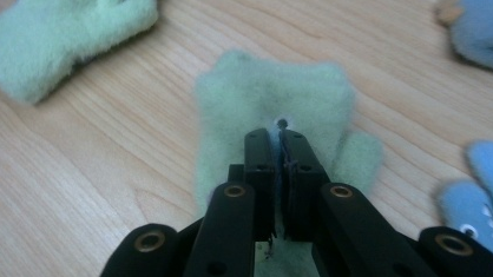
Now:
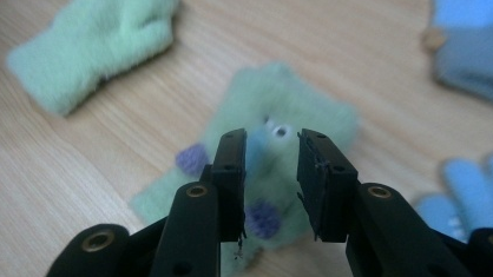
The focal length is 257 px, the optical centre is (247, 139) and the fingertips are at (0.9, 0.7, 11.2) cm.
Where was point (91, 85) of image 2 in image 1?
[64, 68]
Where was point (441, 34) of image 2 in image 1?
[457, 6]
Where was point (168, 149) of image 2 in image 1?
[155, 138]
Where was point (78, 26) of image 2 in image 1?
[48, 1]
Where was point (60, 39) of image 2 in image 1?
[27, 15]
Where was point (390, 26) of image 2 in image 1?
out of view
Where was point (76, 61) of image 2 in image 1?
[45, 41]
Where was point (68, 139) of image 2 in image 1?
[39, 131]
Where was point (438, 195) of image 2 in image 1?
[466, 181]
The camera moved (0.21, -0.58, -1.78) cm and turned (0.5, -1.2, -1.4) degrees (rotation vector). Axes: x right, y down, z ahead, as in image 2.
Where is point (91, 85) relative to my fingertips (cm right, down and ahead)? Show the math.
In image 1: (64, 68)
Lens distortion: small
Corrected for the turn = (64, 68) rotated by (-0.5, 1.2, 1.4) degrees = (74, 67)
Disparity in y = 67 − 85 = -18 px
Pixels from centre = 67 − 139 = -72 px
Depth = (focal length × move down − pixels from centre × move ahead) / disparity = (257 × (-0.58) − (-72) × (-1.78)) / (-18) = (-149.06 − 128.16) / (-18) = -277.22 / (-18) = 15.4 cm
Right of the camera = (x − centre x) × depth / focal length = (91 − 247) × 15.4 / 257 = -9.3 cm
Down from the camera = (y − centre y) × depth / focal length = (85 − 139) × 15.4 / 257 = -3.2 cm
From the fingertips = (right, down, depth) − fingertips = (-9.3, -3.2, 15.4) − (0.9, 0.7, 11.2) = (-10.2, -3.9, 4.2) cm
Between the fingers? no
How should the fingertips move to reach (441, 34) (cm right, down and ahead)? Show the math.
In image 1: (457, 6)
Lens distortion: small
Corrected for the turn = (457, 6) rotated by (-0.5, 1.2, 1.4) degrees = (468, 12)
Disparity in x = 468 − 441 = 27 px
Pixels from centre = 468 − 247 = 221 px
Depth = (focal length × move right − pixels from centre × move ahead) / disparity = (257 × 0.21 − 221 × (-1.78)) / 27 = (53.97 − (-393.38)) / 27 = 447.35 / 27 = 16.6 cm
Right of the camera ≈ 12.7 cm
Down from the camera ≈ -6.9 cm
From the fingertips = (right, down, depth) − fingertips = (12.7, -6.9, 16.6) − (0.9, 0.7, 11.2) = (11.8, -7.6, 5.4) cm
Between the fingers? no
